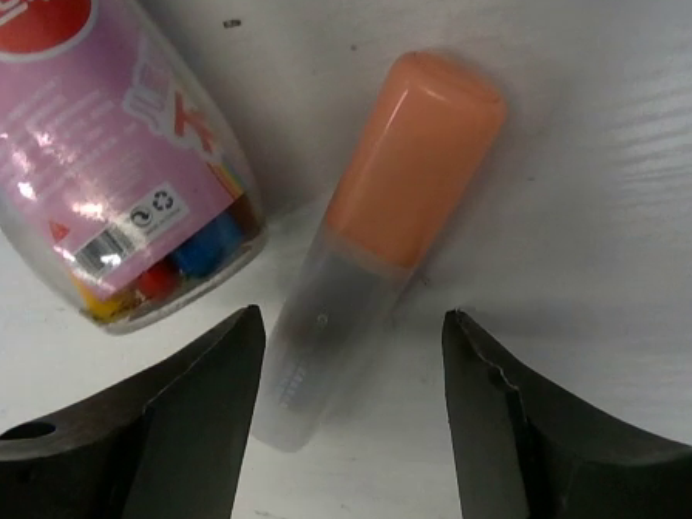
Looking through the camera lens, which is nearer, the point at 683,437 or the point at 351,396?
the point at 683,437

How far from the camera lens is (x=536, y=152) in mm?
125

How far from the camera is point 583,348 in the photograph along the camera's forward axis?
0.144 metres

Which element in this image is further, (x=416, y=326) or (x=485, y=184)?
(x=416, y=326)

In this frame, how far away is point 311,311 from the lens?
0.143 m

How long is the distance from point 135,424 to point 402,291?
0.073 meters

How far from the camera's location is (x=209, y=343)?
0.385ft

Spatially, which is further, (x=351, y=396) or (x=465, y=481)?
(x=351, y=396)

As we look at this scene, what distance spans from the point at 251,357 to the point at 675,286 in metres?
0.097

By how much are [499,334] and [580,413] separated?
0.066 metres

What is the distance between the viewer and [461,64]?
4.80 inches

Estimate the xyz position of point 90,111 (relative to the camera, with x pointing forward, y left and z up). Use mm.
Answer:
(109, 45, 26)

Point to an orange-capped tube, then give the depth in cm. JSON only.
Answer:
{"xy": [377, 234], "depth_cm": 12.6}

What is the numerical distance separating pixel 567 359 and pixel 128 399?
103 millimetres

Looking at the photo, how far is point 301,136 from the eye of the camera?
0.140 metres

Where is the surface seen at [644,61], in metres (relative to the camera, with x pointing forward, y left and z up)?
(0.111, -0.057, 0.038)

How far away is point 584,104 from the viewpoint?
0.118 m

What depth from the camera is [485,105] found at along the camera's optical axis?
0.109 metres
